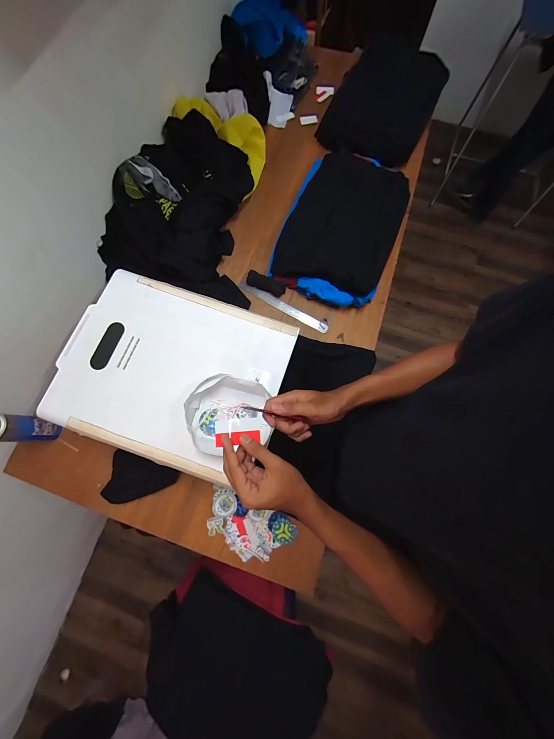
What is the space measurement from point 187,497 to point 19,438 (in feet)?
1.428

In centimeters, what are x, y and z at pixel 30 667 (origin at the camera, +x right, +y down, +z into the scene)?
(-113.0, 136.3, 116.9)

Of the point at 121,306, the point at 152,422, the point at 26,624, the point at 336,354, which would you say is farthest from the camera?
the point at 26,624

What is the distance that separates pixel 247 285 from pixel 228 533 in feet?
2.361

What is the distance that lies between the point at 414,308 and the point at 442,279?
307 mm

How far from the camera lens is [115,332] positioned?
0.618 m

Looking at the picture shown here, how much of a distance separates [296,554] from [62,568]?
1.468 metres

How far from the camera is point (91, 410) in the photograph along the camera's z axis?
1.878ft

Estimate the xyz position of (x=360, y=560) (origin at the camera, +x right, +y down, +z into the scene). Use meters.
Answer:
(0.110, 0.252, 0.337)

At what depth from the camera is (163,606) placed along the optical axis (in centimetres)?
81.0

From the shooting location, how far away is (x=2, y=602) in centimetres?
117.9

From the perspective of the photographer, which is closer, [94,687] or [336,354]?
[336,354]

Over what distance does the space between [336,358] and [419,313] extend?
4.223 ft

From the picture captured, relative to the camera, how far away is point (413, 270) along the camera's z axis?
1764mm

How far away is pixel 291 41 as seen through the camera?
1.022m

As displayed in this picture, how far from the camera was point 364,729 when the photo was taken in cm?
114.8

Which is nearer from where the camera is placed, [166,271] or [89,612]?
[166,271]

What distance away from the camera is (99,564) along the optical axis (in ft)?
4.462

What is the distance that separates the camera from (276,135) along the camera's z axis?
982 mm

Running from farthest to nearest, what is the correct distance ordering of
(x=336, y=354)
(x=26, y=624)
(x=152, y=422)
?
1. (x=26, y=624)
2. (x=336, y=354)
3. (x=152, y=422)

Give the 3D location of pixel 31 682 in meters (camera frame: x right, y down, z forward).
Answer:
(-1.110, 1.415, 1.155)

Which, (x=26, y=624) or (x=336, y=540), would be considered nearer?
(x=336, y=540)

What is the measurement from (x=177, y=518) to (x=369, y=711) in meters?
1.468
